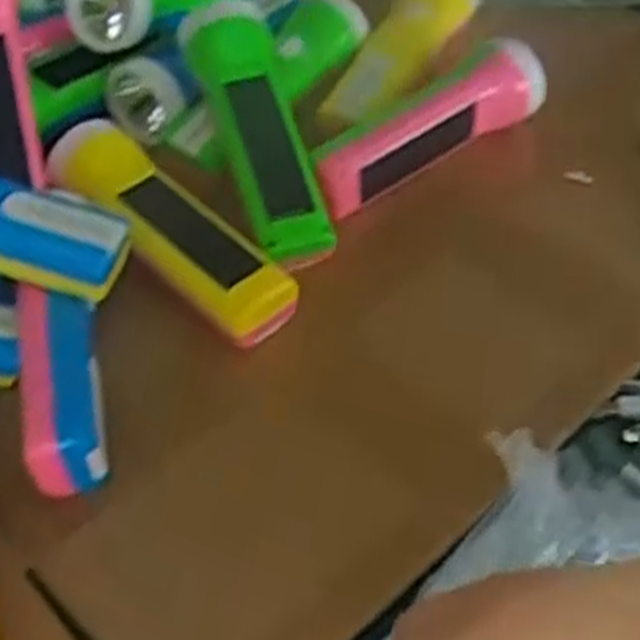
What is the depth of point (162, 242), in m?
0.526
